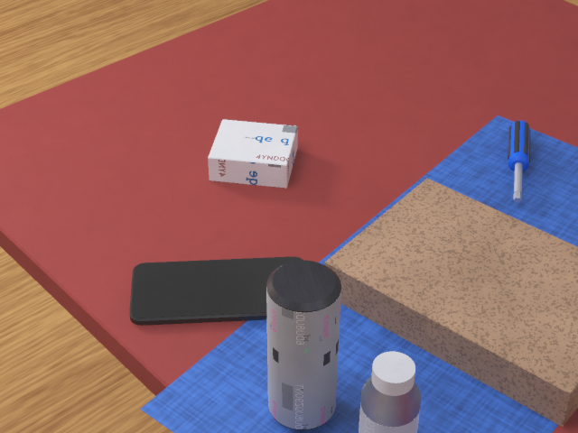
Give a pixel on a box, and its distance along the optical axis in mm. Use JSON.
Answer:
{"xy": [253, 153], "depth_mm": 1034}

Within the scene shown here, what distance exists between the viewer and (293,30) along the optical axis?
1292mm

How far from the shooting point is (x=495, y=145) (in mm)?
1097

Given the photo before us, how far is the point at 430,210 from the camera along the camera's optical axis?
0.95 meters

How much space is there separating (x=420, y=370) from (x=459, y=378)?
0.03m

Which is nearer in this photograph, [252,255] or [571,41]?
[252,255]

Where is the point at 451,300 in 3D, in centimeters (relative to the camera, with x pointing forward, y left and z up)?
(85.4, -13.4, -7.0)

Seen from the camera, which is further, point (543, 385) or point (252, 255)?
point (252, 255)

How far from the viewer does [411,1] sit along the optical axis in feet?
4.44

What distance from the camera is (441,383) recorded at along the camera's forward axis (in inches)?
32.86

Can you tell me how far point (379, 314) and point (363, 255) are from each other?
5.4cm

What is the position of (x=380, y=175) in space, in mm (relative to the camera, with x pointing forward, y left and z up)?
(1055, -93, 42)

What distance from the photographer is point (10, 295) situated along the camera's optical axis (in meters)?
2.15

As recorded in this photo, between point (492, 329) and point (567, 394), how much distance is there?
8.1cm

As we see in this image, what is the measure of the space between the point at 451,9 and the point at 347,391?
672 mm

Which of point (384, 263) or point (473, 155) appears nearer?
point (384, 263)

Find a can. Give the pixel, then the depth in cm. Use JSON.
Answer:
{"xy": [302, 344], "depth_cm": 73.3}

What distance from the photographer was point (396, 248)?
35.65 inches

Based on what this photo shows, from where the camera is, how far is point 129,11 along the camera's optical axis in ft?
10.28
